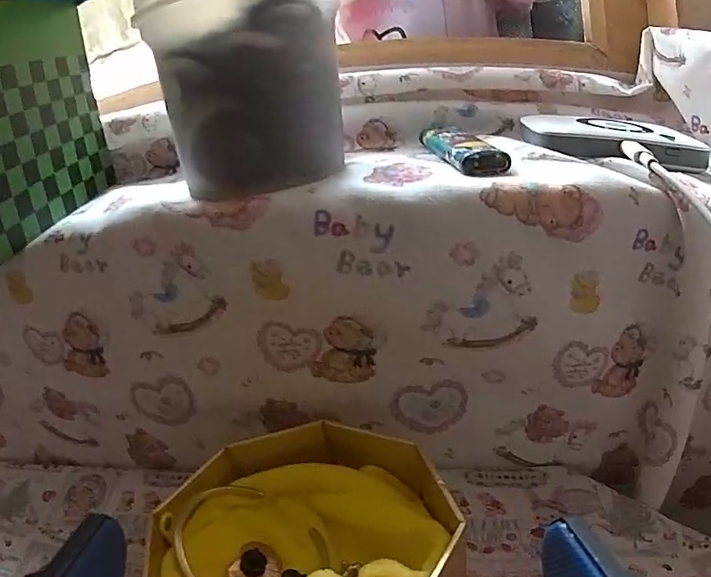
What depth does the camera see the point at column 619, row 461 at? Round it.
It's 24cm away.
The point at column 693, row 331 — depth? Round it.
It's about 18cm away.
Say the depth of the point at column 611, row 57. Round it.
It's about 30cm away.
